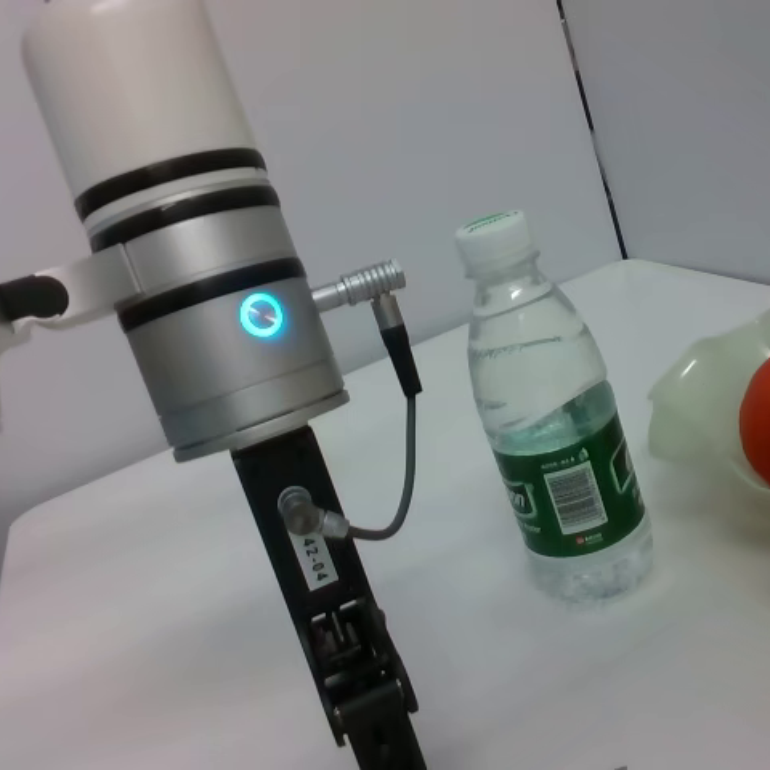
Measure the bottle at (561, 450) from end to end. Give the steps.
Real span ~ 17.8 cm
Opposite edges: (485, 219), (610, 596)
Span in pixels = sqrt((610 - 485)**2 + (596 - 219)**2) = 397 px
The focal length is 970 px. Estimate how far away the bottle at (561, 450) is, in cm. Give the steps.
Depth = focal length * real span / span in pixels = 970 * 17.8 / 397 = 43.5 cm
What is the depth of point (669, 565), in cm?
45.5
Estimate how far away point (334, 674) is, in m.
0.30
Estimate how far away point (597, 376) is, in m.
0.42
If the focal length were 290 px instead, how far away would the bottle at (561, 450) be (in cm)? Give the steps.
Depth = focal length * real span / span in pixels = 290 * 17.8 / 397 = 13.0 cm
